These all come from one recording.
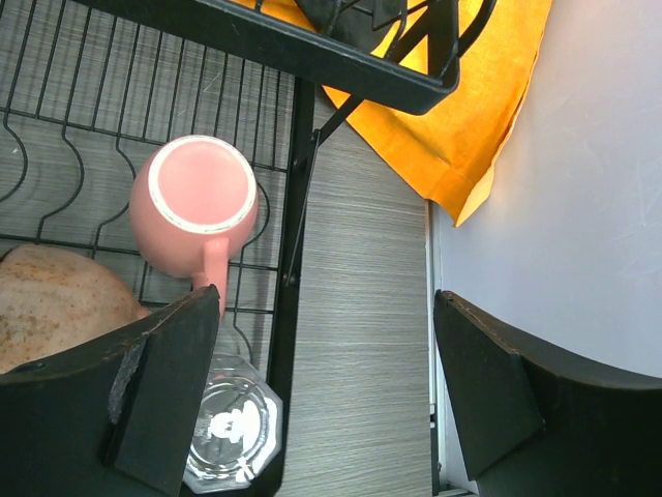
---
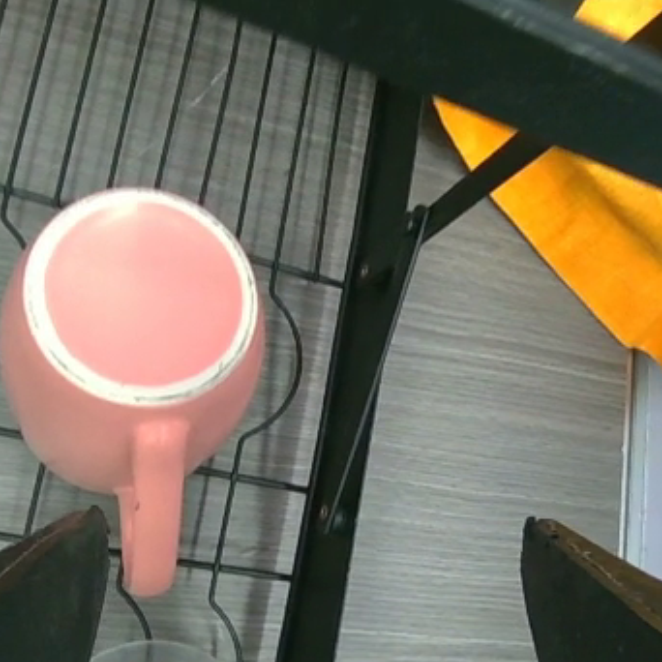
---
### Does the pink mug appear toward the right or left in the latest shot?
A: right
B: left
B

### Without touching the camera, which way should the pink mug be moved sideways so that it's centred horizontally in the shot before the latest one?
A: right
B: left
A

